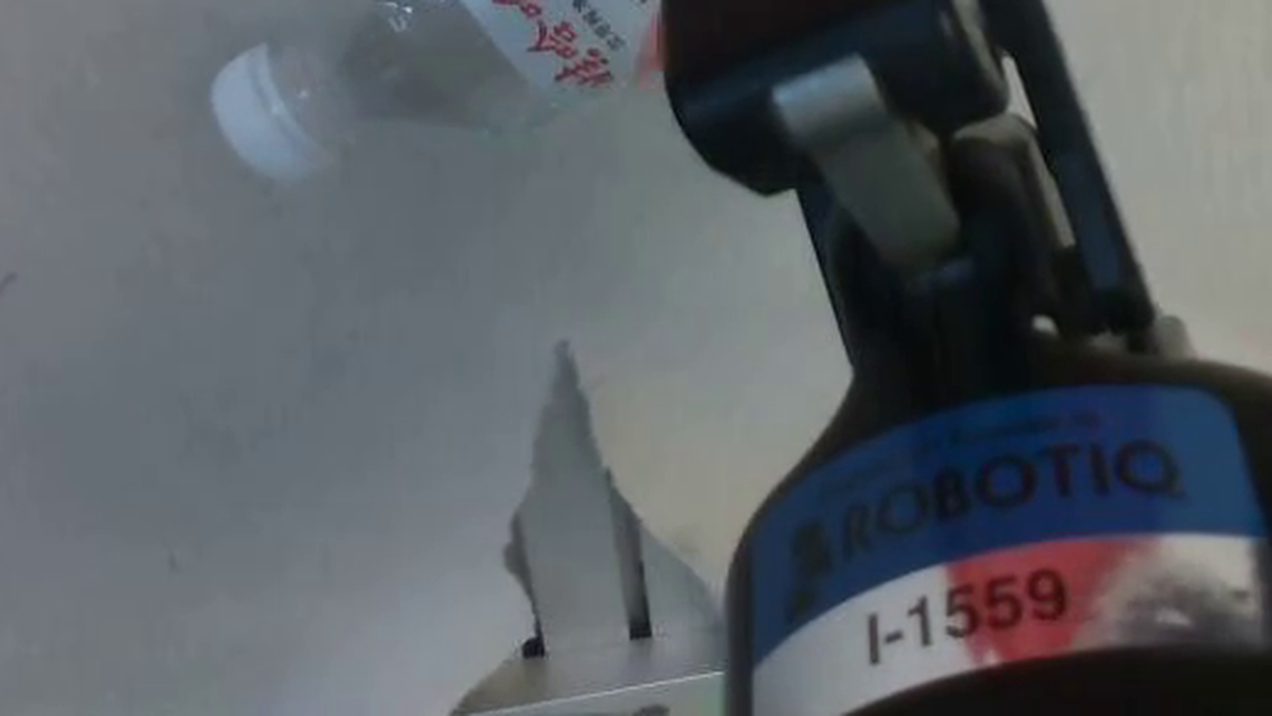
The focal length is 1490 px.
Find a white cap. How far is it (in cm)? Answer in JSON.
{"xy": [258, 123], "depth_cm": 33.4}
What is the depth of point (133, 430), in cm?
44.5
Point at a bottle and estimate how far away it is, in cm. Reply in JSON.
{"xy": [518, 15], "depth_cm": 30.4}
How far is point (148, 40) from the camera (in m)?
0.365
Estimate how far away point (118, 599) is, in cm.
49.1
